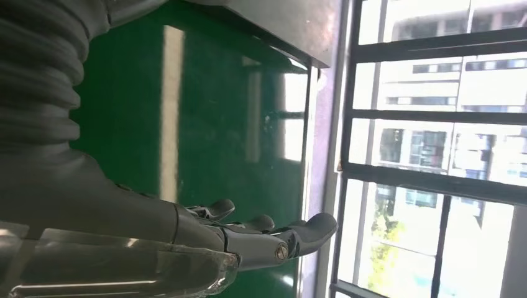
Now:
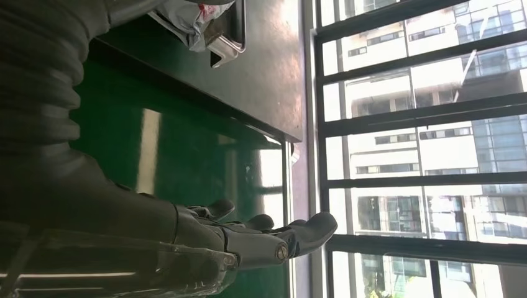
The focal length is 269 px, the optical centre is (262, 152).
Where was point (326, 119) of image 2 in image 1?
[360, 42]
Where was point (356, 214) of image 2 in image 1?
[377, 145]
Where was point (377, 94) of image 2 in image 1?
[425, 13]
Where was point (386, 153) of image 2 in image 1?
[422, 83]
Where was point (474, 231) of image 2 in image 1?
[498, 171]
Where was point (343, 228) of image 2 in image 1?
[362, 158]
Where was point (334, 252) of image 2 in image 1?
[350, 180]
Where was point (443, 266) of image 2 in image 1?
[455, 200]
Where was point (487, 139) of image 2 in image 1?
out of view
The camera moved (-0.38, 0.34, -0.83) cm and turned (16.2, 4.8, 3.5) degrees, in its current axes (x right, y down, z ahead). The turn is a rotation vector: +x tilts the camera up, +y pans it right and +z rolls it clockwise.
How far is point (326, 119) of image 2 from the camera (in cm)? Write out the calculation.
Match in image 1: (360, 42)
Lens distortion: small
With the camera's turn undone = (360, 42) rotated by (-16.2, -4.8, -3.5) degrees = (325, 121)
Disparity in y = 121 - 119 = 2 px, too small to triangulate
Estimated depth ≈ 308.2 cm
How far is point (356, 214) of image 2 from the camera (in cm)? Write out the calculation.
Match in image 1: (377, 145)
Lens distortion: small
With the camera's turn undone = (377, 145) rotated by (-16.2, -4.8, -3.5) degrees = (356, 215)
Disparity in y = 215 - 214 = 1 px, too small to triangulate
Estimated depth ≈ 281.1 cm
